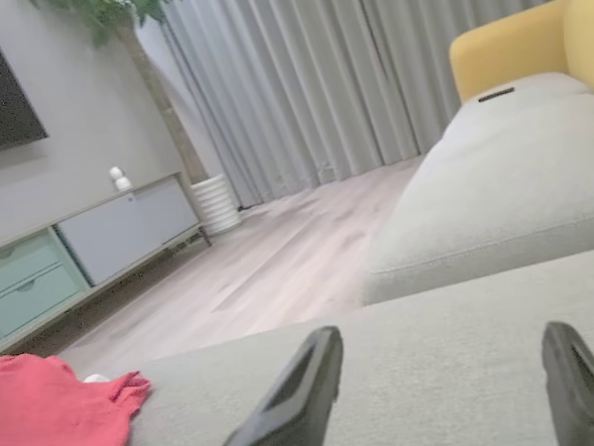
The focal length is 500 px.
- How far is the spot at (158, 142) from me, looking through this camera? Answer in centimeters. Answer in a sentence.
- Relative to the camera, the spot at (158, 142) sits at a depth of 393.6 centimeters.
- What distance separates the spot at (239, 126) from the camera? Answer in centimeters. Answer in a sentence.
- The range from the camera to the spot at (239, 126) is 439.7 centimeters.
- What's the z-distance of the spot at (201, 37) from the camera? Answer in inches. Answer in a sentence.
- From the viewpoint of this photo, the spot at (201, 37) is 167.8 inches away.
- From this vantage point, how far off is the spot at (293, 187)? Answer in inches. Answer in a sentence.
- The range from the camera to the spot at (293, 187) is 173.0 inches.
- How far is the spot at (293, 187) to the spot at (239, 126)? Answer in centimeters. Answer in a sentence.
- The spot at (239, 126) lies at a distance from the spot at (293, 187) of about 61.9 centimeters.
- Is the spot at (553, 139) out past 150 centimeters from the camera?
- nope
